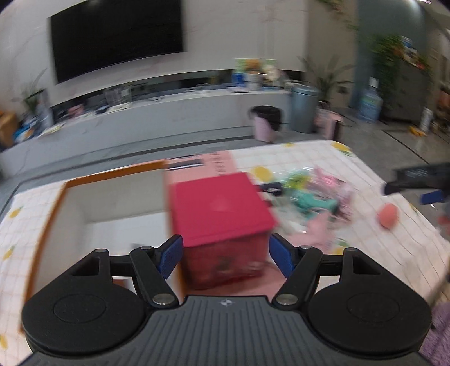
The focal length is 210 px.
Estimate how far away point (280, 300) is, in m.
0.059
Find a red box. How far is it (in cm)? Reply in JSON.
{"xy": [224, 223], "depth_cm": 23.4}
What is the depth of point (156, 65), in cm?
147.2
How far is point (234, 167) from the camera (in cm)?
52.0
